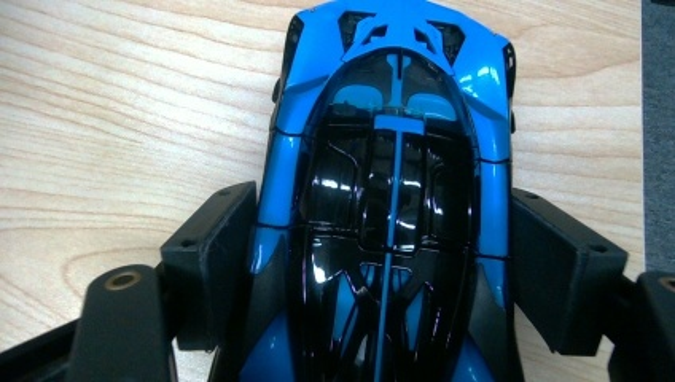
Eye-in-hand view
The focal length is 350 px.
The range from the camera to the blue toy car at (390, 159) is 8 cm.
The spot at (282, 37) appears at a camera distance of 13 cm.
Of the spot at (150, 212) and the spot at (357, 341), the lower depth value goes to the spot at (357, 341).
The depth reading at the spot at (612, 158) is 11 cm.
